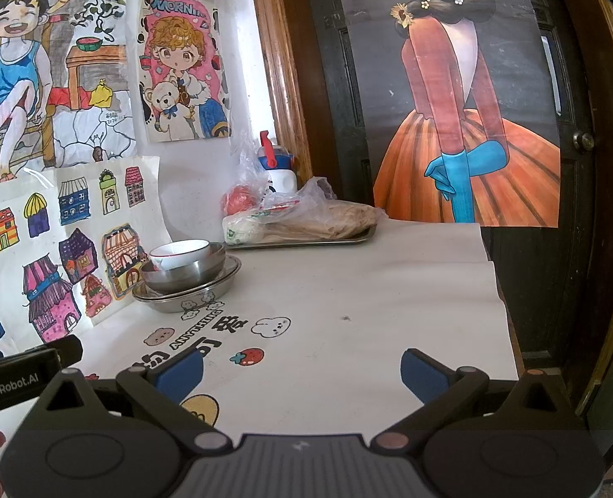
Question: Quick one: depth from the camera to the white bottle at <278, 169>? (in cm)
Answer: 67cm.

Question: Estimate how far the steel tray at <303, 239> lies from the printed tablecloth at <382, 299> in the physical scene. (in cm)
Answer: 25cm.

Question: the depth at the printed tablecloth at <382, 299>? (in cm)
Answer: 34cm.

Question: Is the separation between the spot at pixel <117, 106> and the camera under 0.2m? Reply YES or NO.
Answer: NO.

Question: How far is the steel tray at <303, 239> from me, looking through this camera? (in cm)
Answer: 56cm.

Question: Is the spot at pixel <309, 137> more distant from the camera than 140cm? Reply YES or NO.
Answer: NO.

